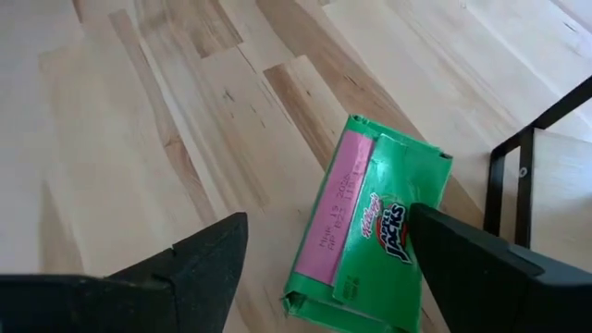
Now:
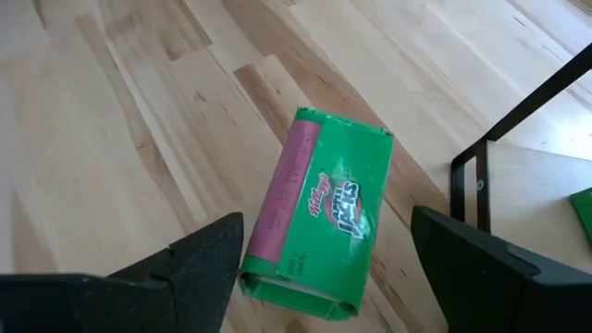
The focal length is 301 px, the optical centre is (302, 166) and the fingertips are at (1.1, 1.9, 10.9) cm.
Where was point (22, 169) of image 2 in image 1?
[53, 163]
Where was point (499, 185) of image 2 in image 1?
[544, 172]
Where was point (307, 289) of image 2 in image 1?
[361, 313]
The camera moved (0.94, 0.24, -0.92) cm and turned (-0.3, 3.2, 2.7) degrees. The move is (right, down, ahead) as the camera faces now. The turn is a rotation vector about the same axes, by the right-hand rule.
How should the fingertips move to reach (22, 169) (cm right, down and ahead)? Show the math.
Match in image 1: (53, 163)
Lens distortion: small
Without the rotation = (53, 163) rotated by (0.3, -3.2, -2.7) degrees = (23, 174)
Parallax in y = 174 - 169 = 5 px, too small to triangulate
Depth by eye ≈ 23.3 cm
Right of the camera ≈ -22.0 cm
Down from the camera ≈ 0.3 cm
Offset = (right, down, depth) - fingertips = (-22.0, 0.3, 23.3) - (1.1, 1.9, 10.9) = (-23.1, -1.6, 12.4) cm
Would the fingertips close on that exact spot? no
